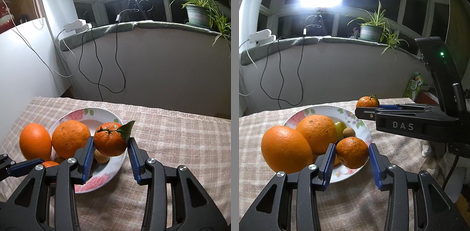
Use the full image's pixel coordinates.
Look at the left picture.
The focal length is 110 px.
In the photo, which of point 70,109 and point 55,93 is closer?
point 70,109

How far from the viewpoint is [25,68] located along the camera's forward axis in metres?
0.357

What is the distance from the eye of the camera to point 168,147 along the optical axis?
18.0cm

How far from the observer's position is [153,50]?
0.378 metres

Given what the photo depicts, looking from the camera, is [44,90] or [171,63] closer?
[171,63]

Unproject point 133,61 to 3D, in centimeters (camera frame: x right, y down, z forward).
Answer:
(8.2, -24.3, 44.5)

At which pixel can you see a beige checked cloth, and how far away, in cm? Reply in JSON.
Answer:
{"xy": [180, 131], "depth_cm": 19.5}

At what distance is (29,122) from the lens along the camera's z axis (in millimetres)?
301

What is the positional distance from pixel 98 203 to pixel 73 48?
24.55 inches

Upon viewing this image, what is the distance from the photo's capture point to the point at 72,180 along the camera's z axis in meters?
0.063

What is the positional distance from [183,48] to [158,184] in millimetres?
477

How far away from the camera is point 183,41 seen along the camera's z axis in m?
0.293

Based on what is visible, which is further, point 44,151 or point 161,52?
point 161,52

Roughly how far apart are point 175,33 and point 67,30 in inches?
20.96

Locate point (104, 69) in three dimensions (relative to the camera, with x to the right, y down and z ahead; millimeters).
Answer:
(-54, -228, 515)

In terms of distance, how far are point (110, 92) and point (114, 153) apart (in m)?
0.543

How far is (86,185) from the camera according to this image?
13.5cm

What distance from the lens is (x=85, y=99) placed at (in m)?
0.743
